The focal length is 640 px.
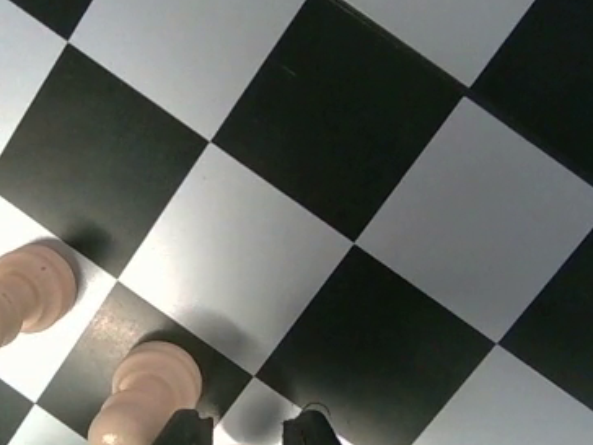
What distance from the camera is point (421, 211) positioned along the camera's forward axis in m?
0.12

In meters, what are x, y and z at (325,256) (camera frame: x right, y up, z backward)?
(0.005, -0.006, -0.117)

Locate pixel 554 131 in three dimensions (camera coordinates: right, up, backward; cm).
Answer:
(4.4, 1.6, -11.2)

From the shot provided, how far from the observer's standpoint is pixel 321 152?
0.11m

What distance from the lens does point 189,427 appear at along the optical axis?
0.08m

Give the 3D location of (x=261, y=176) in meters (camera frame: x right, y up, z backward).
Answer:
(-0.006, 0.008, -0.115)

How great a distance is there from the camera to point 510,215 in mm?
114

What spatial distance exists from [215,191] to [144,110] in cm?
2.0

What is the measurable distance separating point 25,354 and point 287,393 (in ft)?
0.17

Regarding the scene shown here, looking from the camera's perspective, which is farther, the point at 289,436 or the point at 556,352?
the point at 556,352

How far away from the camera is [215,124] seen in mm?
113

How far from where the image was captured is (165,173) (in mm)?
115

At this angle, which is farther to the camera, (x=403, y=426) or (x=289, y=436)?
(x=403, y=426)

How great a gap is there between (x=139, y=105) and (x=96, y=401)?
0.06 m

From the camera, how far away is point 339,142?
4.46 inches

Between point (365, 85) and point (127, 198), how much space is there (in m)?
0.05

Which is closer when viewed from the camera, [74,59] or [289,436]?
[289,436]

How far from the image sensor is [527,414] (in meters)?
0.12

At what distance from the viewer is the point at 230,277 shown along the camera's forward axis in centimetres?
11.8

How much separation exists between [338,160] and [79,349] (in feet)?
0.20

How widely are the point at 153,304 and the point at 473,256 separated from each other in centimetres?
5.9
